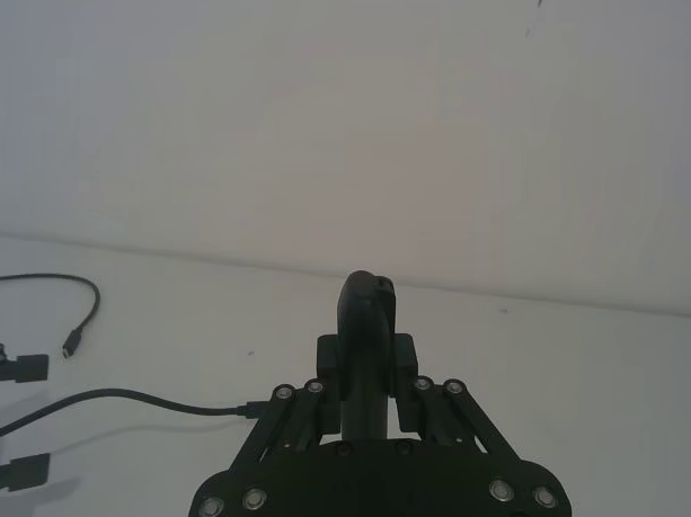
> Checking: how far is the surface at (257, 224) from my camera right now? Measure in meters.
0.556 m
> In this picture, how far from the camera is the surface at (98, 495)? Measure in meters.
0.307 m
> What's the depth of the surface at (538, 79) in this frame? Measure in meters.
0.425 m
> depth of the surface at (423, 228)
Measure in meters.
0.527 m
> Less than 0.8 m from the camera: is that where the surface at (135, 439) is?
Yes
> At what distance from the camera does the surface at (368, 299) appear? Measure in meters.
0.152 m
> does the camera sit more than 0.04 m from the surface at (257, 495)
Yes
> Determine the distance from the surface at (368, 299) to the surface at (257, 495). Measure in meters.
0.071 m
